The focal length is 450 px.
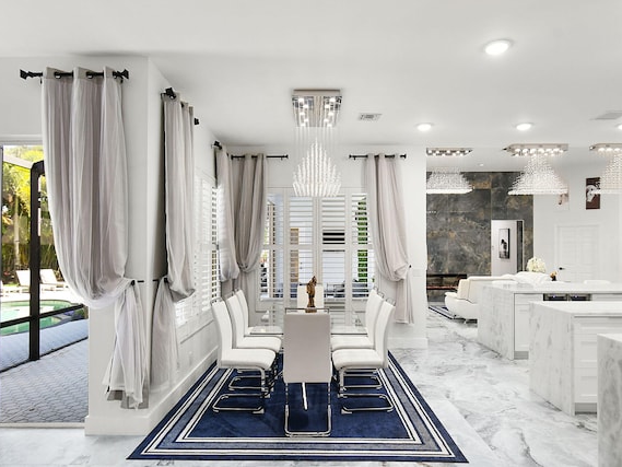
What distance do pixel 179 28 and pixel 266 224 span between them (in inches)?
135

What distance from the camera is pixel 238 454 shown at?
2964 millimetres

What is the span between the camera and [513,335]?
17.7 feet

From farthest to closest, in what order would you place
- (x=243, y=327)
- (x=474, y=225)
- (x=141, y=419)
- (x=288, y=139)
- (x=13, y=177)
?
(x=474, y=225), (x=288, y=139), (x=243, y=327), (x=13, y=177), (x=141, y=419)

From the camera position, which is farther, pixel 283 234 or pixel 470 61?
pixel 283 234

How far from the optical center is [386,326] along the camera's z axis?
369 cm

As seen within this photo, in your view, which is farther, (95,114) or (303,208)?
(303,208)

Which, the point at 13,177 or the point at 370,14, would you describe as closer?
the point at 370,14

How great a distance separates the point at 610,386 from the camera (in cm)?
243

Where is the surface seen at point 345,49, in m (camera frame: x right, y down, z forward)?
(0.25, -1.31, 3.19)

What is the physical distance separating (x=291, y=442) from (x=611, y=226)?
803 centimetres

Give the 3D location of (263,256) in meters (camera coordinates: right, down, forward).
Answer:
(-0.64, 0.31, 6.10)

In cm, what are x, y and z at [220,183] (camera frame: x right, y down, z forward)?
(-115, -63, 563)

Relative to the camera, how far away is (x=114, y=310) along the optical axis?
3270mm

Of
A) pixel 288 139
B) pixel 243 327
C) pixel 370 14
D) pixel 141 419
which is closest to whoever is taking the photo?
pixel 370 14

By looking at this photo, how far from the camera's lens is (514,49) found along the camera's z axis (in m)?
3.20

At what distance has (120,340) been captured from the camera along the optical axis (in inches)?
124

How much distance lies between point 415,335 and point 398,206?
5.83ft

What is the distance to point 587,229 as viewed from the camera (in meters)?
8.81

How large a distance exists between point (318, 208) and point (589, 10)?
3907 millimetres

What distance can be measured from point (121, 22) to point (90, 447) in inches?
111

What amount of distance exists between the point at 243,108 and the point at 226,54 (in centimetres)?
128

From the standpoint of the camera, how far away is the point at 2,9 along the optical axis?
8.58ft
